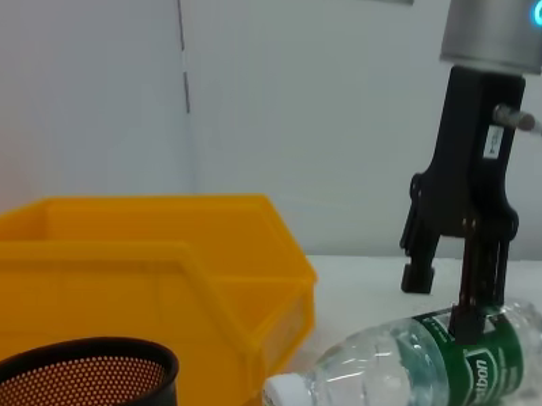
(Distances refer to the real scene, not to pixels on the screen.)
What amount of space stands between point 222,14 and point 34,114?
0.943 feet

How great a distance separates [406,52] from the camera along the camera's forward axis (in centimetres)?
81.5

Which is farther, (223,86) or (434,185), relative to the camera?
(223,86)

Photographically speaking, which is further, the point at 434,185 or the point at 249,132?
the point at 249,132

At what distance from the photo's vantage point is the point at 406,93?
824mm

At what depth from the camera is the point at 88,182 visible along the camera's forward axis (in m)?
0.706

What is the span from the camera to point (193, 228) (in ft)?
1.977

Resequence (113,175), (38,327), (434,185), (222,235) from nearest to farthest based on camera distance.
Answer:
(434,185)
(38,327)
(222,235)
(113,175)

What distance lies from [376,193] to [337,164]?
50 millimetres

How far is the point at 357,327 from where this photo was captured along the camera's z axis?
654 mm

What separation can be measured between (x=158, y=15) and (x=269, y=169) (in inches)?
7.70

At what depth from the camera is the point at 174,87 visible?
0.860m

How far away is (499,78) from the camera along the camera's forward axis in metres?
0.426

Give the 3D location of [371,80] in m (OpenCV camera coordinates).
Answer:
(0.101, -0.123, 0.830)

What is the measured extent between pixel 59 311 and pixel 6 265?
43 mm

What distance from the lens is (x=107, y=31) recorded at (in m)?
0.733

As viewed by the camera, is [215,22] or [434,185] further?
[215,22]

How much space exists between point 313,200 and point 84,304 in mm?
416

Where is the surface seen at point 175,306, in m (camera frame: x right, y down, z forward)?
(-0.055, 0.059, 0.475)

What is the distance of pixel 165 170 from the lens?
2.763 feet

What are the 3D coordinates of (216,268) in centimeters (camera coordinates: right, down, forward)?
(-4.0, 4.8, 60.4)

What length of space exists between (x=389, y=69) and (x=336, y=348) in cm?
41.7

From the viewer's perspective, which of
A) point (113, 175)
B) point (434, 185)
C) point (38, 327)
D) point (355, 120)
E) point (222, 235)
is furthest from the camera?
point (355, 120)
